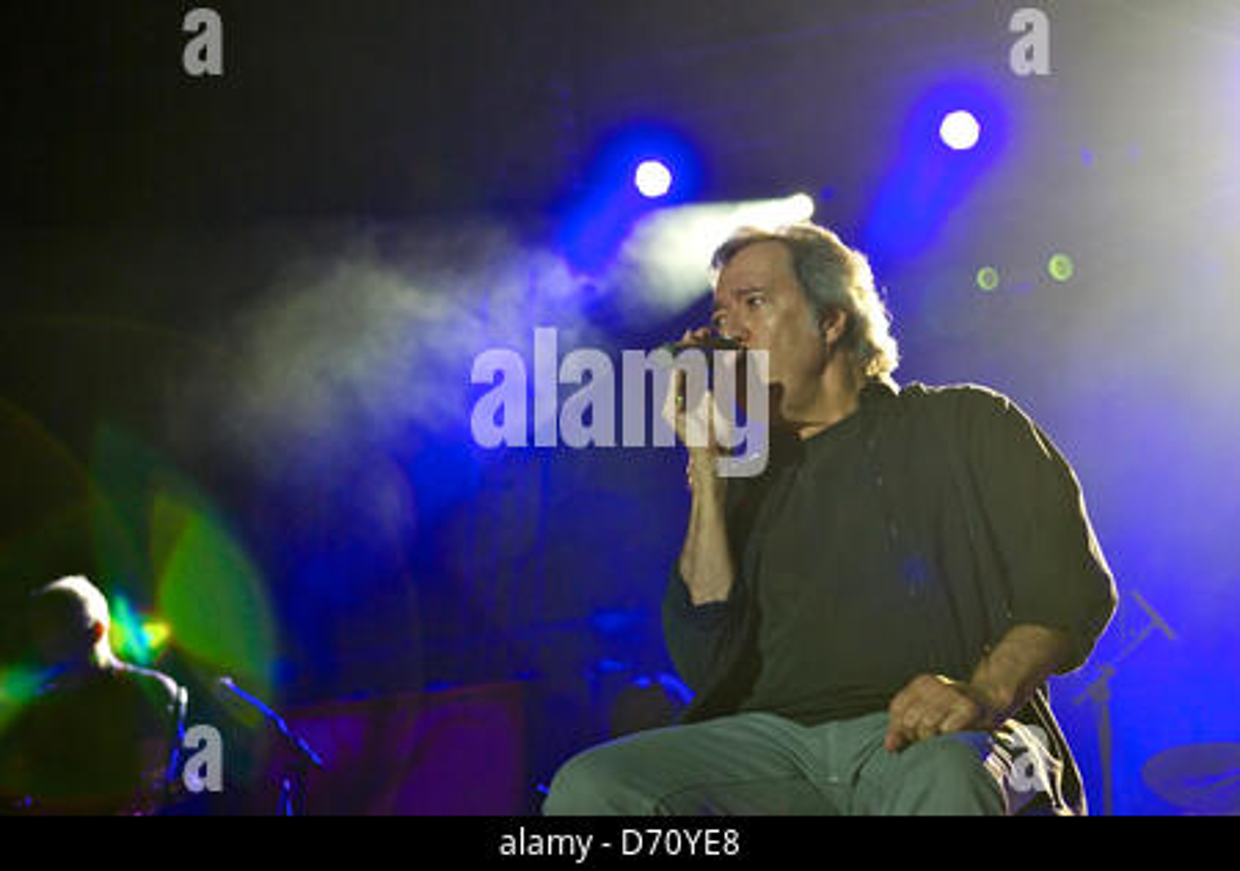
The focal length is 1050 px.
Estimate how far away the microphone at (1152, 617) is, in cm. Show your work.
Edge pixels: (1131, 593), (1175, 639)
Physical span across the view ≈ 28.3 cm
Span in pixels = √((1175 - 1131)² + (639 - 593)²) = 64 px
Depth = focal length · physical span / span in pixels = 1050 · 28.3 / 64 = 464.3 cm
